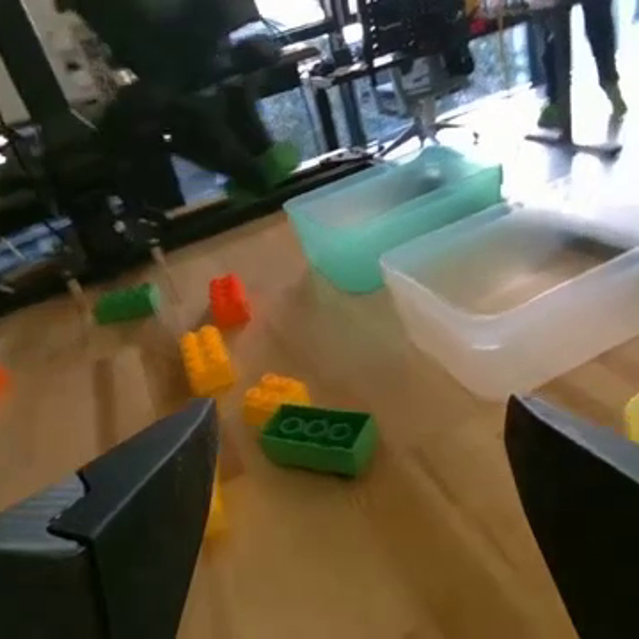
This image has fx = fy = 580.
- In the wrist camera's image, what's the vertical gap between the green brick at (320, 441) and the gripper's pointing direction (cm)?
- 12.6 cm down
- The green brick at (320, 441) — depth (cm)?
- approx. 33.4 cm
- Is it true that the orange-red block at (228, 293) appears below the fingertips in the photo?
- no
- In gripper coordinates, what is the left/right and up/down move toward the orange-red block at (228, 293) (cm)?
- 9.0 cm to the left / 10.8 cm down
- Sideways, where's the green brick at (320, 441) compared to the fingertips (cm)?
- 0.7 cm to the left
